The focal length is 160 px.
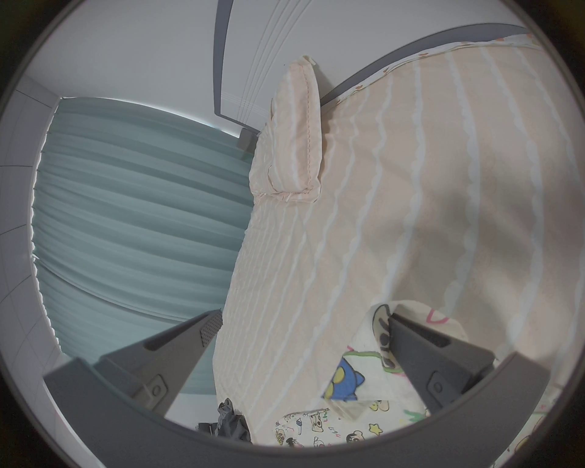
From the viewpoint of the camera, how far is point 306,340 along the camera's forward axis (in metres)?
0.27

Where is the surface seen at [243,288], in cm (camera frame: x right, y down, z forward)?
(-23.9, 26.8, 74.1)

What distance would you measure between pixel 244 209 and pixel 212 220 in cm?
28.7

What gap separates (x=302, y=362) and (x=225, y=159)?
1411 millimetres

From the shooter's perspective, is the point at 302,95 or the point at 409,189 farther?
the point at 302,95

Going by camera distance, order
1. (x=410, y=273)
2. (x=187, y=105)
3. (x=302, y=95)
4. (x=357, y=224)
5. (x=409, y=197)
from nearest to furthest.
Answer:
(x=410, y=273) → (x=409, y=197) → (x=357, y=224) → (x=302, y=95) → (x=187, y=105)

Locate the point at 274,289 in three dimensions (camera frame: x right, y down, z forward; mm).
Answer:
(-52, 163, 447)

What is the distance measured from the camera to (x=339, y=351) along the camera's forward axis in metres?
0.20

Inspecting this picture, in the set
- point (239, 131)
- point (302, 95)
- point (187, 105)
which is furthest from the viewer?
point (239, 131)

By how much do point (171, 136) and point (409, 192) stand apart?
60.46 inches

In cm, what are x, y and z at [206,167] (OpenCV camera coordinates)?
(-69.8, -54.4, 113.2)

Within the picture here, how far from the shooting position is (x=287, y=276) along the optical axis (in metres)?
0.40

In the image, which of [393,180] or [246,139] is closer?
[393,180]

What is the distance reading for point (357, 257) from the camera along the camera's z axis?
229 millimetres

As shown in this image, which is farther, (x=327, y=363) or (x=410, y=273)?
(x=327, y=363)

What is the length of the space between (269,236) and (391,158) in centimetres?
46.7

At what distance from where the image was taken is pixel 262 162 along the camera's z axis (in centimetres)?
67.7

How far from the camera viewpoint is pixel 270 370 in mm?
345

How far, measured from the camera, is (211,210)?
1198 millimetres

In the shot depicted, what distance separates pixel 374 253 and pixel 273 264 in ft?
1.15

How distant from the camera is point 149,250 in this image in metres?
1.02

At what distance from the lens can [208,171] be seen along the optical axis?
3.756 ft

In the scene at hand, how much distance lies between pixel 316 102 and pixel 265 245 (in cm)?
50.3
